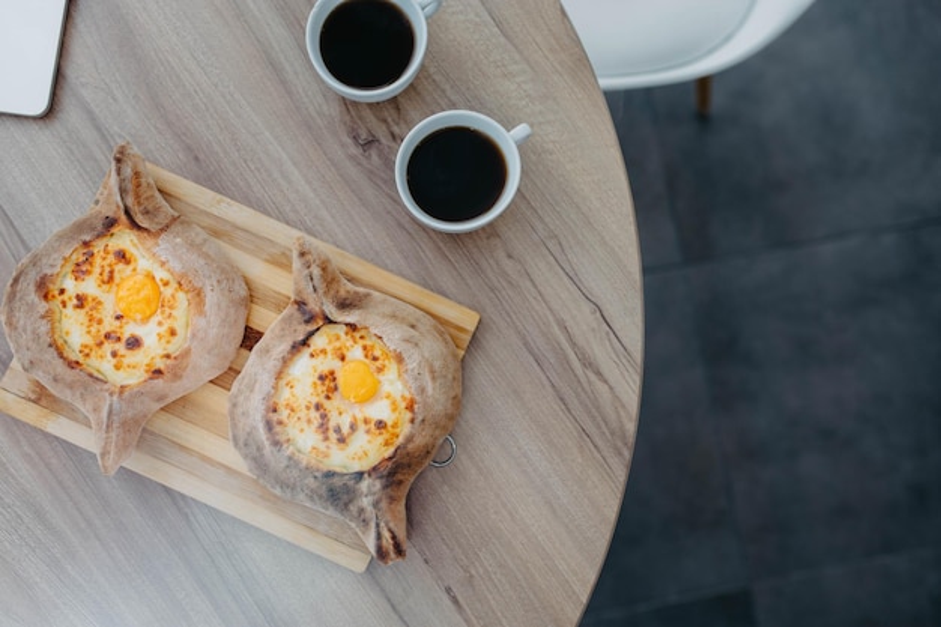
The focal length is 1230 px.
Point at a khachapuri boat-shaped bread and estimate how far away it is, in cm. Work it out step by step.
Location: (346, 400)
Opposite edges: (307, 238), (379, 560)
Size in the image = √((379 - 307)² + (560 - 238)²) = 330 px
True size ≈ 23.2 cm
Distance from the camera = focal length × true size / size in the image = 1230 × 23.2 / 330 = 86.5 cm
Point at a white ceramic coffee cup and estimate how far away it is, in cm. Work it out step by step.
Location: (477, 125)
Opposite edges: (400, 196), (531, 131)
Size in the image = √((531 - 400)² + (196 - 131)²) = 146 px
True size ≈ 10.4 cm
Distance from the camera = focal length × true size / size in the image = 1230 × 10.4 / 146 = 87.6 cm
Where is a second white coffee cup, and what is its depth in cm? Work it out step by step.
Location: (459, 170)
Opposite edges: (402, 200), (531, 131)
Size in the image = √((531 - 402)² + (200 - 131)²) = 146 px
True size ≈ 10.5 cm
Distance from the camera = focal length × true size / size in the image = 1230 × 10.5 / 146 = 88.5 cm
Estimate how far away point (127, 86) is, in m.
0.91
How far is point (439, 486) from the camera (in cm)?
90.9
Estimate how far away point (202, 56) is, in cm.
90.4
